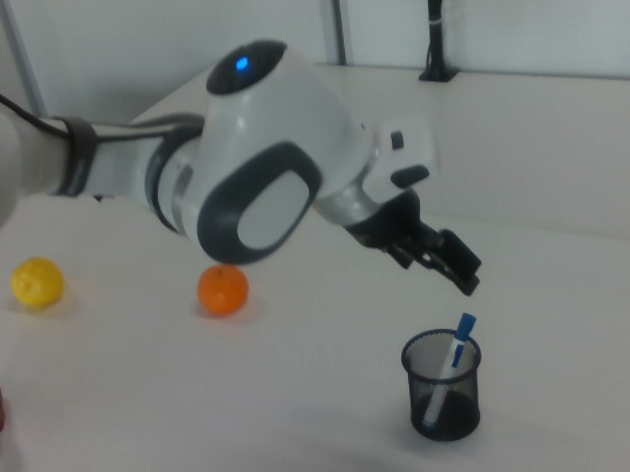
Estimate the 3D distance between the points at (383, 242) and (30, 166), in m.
0.32
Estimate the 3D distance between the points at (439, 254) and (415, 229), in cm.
3.4
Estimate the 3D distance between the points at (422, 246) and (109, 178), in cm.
29.2
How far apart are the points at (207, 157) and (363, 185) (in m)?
0.14
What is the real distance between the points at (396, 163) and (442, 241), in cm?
10.1
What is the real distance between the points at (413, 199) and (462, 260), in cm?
7.3
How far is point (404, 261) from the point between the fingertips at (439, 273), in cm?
4.4
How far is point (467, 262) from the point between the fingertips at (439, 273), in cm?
8.4
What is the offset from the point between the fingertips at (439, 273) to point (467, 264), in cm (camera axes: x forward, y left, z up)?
-8.3, -1.5, 1.2
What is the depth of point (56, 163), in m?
0.64
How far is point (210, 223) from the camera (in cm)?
62.3
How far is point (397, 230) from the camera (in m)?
0.75
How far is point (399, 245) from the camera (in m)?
0.79
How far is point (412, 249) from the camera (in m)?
0.79
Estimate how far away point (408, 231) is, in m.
0.76
